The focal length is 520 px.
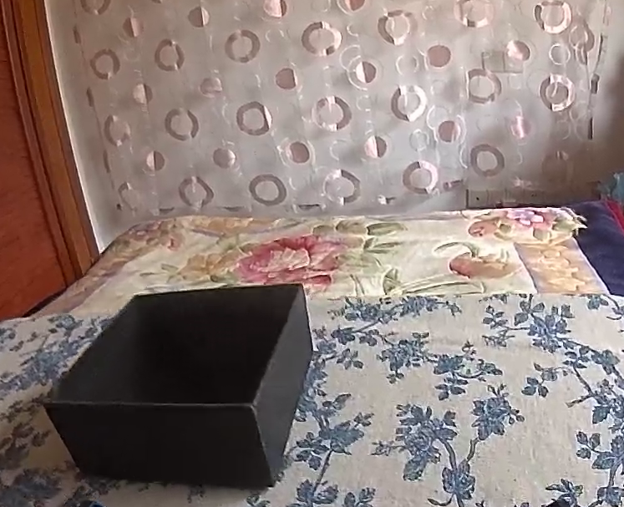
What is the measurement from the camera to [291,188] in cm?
225.1

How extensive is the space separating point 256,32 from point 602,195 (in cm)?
150.0

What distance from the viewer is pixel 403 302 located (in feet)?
1.35

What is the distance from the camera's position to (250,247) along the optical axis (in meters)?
1.41

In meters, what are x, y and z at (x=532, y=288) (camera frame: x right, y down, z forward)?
(0.456, 0.058, 1.000)

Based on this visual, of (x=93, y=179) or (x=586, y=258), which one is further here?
(x=93, y=179)

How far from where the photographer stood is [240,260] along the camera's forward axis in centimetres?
135.2

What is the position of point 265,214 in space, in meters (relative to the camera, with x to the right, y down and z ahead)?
(-0.208, -0.179, 2.310)

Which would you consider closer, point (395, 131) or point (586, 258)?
point (586, 258)

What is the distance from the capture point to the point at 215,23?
2019mm

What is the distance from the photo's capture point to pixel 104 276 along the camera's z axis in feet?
4.16

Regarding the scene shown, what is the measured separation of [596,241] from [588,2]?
124.2 cm

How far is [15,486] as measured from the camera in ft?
0.87

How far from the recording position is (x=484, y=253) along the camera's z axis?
47.44 inches

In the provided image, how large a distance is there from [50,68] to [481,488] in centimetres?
249.4

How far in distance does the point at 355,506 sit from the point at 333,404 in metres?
0.08

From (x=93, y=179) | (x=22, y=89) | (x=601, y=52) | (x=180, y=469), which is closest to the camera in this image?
(x=180, y=469)

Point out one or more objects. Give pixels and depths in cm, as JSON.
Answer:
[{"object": "black box", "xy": [195, 378], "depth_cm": 34.0}]
